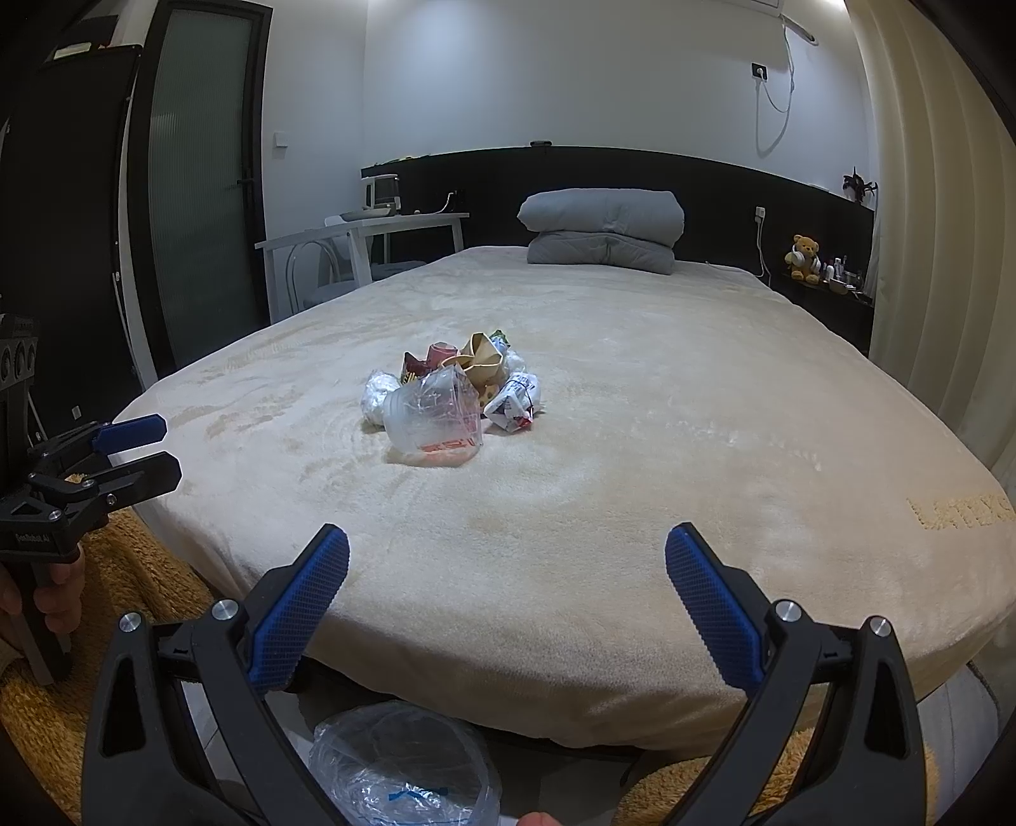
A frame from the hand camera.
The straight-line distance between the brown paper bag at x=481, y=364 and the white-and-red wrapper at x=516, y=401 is 7.5 cm.
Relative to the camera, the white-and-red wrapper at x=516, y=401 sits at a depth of 35.9 cm.
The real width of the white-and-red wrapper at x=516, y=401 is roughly 4.4 cm.
